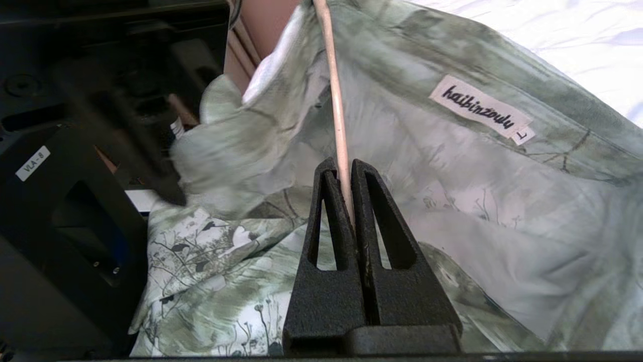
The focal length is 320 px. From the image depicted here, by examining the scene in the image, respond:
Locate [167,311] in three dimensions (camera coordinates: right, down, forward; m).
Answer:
(-0.156, 0.130, 0.324)

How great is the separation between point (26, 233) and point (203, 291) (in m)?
0.155

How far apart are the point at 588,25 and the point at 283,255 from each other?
1.494 feet

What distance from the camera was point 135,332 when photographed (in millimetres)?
392

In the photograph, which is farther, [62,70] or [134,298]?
[134,298]

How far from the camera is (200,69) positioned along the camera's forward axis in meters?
0.154

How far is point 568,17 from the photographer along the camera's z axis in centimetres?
41.9

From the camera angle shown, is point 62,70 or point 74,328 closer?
point 62,70

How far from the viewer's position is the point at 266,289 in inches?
11.73

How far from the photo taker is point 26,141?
0.272m

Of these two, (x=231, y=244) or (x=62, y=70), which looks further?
(x=231, y=244)

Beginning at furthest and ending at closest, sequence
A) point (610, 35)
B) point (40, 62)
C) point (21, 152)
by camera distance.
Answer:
1. point (610, 35)
2. point (21, 152)
3. point (40, 62)

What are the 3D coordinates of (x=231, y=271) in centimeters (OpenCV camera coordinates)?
(-9.2, 9.0, 32.6)

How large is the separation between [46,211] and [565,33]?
599 millimetres

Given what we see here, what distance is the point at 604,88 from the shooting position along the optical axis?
0.314 m

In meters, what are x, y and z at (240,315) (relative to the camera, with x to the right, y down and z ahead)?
(-0.076, 0.123, 0.299)

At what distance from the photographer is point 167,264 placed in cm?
37.1

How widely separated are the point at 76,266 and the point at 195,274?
11.3cm

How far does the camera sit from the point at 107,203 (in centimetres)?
36.7

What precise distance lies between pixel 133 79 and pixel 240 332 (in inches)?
9.11

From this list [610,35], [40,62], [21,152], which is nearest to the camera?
[40,62]

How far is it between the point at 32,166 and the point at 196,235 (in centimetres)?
17.4

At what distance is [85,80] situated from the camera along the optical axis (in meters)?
0.128
